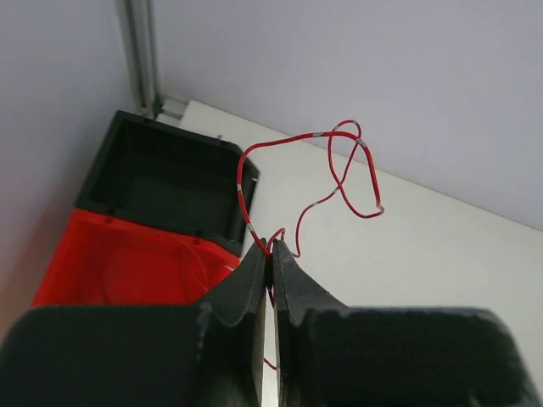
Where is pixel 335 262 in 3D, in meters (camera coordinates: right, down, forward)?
(0.086, 0.075, 0.465)

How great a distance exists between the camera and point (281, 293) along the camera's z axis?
0.086 metres

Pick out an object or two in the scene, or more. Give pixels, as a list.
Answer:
- red wire (339,162)

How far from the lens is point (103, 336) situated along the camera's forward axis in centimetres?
3.2

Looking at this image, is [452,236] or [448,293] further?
[452,236]

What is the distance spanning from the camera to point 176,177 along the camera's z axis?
0.423 meters

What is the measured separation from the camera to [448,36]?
0.315 metres

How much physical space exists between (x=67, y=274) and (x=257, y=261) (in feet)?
0.936

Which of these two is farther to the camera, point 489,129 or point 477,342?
point 489,129

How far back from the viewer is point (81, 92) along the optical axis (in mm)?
320

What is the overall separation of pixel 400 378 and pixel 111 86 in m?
0.430

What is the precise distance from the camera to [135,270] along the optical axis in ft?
1.246

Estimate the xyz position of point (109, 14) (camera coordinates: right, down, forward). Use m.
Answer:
(-0.162, -0.191, 0.323)

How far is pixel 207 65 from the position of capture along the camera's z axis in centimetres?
42.3

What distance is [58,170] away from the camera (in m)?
0.324

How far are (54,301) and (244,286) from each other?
29.7 cm

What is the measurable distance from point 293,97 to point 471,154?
258mm

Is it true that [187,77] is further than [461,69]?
Yes
